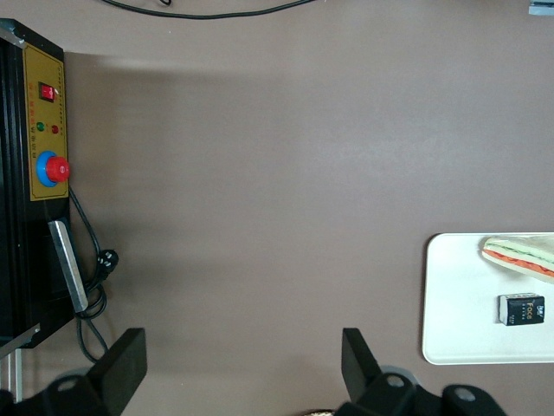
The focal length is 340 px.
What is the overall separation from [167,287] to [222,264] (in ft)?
0.354

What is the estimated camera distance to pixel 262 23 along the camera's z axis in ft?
1.841

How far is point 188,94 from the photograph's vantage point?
569mm

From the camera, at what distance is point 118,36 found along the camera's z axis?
55.1cm

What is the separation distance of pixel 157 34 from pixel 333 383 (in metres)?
0.701

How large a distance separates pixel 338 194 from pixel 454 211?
0.216 m

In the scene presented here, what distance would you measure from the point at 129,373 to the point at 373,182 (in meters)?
0.540

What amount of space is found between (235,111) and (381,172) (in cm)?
27.9

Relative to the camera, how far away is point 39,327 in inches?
18.95

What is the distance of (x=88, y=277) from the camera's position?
59.0 centimetres

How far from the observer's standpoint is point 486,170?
23.90 inches

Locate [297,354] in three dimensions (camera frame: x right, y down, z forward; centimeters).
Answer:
(3.4, 26.6, 62.9)

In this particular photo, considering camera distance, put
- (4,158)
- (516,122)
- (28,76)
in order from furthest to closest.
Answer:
(516,122) > (28,76) > (4,158)

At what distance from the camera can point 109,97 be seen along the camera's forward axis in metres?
0.560

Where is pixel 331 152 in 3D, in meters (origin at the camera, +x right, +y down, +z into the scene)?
(0.091, -0.105, 0.590)

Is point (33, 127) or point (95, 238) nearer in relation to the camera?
point (33, 127)

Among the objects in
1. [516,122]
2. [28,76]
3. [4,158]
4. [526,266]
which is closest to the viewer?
[4,158]

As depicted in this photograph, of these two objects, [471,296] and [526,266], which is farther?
[471,296]

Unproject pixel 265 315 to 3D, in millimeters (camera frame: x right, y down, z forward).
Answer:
(-26, 189, 619)

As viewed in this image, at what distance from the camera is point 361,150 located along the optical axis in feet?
1.943

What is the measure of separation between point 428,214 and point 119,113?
0.570 metres

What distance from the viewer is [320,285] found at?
2.026 feet
